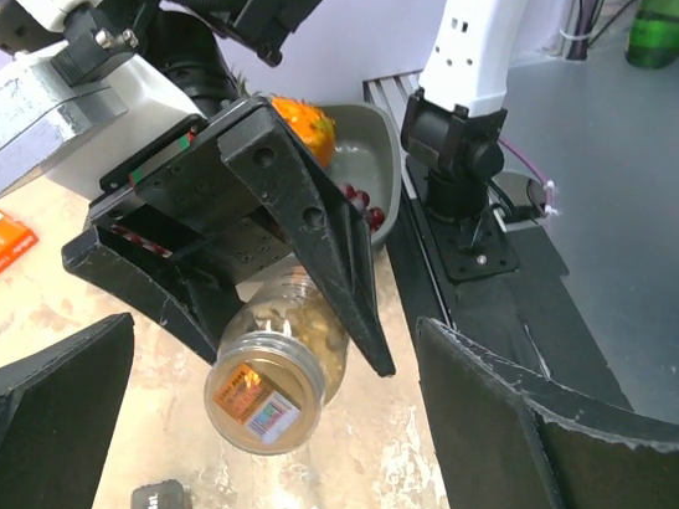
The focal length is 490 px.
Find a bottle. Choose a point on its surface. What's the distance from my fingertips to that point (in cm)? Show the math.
Where the fingertips would meet: at (272, 329), depth ≈ 14.8 cm
Bottle: at (276, 373), depth ≈ 15.6 cm
Ahead = object depth - fingertip depth = 15.6 - 14.8 = 0.8 cm
Right of the fingertips ≈ 0.1 cm
Down from the fingertips ≈ 1.5 cm
Straight-line distance = √(ahead² + right² + down²) = √(0.8² + 0.1² + 1.5²) = 1.7 cm
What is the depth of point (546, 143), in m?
0.587
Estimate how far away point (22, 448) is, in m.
0.087
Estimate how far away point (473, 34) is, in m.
0.376
